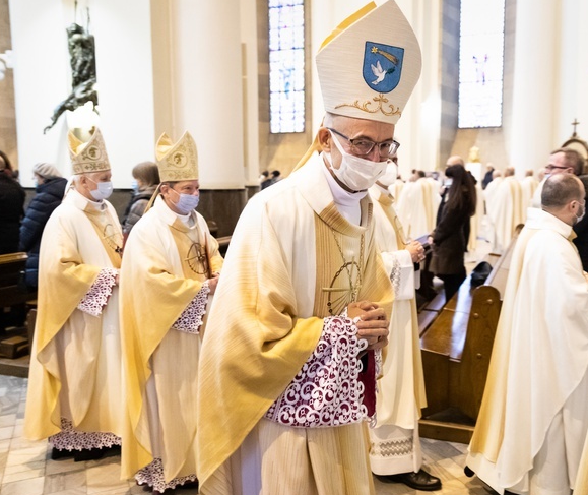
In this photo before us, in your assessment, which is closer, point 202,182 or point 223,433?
point 223,433

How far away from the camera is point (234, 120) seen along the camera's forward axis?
23.8ft

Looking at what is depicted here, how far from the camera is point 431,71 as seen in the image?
16.5 m

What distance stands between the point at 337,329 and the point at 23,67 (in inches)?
309

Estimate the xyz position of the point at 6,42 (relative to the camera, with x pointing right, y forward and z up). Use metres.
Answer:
(-6.30, 12.63, 4.50)

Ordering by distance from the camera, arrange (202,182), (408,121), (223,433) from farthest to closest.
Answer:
(408,121), (202,182), (223,433)

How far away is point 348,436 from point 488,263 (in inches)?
228

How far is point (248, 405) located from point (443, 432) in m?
2.79

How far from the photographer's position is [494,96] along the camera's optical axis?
67.8 ft

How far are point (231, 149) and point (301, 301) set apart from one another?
222 inches

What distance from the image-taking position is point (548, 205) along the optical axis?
9.88ft

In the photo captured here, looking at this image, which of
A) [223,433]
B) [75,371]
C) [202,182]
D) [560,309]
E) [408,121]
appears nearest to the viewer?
[223,433]

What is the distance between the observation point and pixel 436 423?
412 cm

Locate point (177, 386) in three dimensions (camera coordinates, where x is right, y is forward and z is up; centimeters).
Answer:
(-67, 327, -79)

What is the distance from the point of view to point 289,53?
65.8 feet

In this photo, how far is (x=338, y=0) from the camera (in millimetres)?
15451

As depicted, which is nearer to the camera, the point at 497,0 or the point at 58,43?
the point at 58,43

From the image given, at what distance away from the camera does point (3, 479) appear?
3.56m

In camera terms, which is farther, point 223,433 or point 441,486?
point 441,486

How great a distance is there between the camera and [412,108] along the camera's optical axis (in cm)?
1475

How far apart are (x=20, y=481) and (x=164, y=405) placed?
45.1 inches

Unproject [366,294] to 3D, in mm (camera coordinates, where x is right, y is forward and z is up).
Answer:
(258, 2042, -167)

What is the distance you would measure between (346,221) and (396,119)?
37 cm
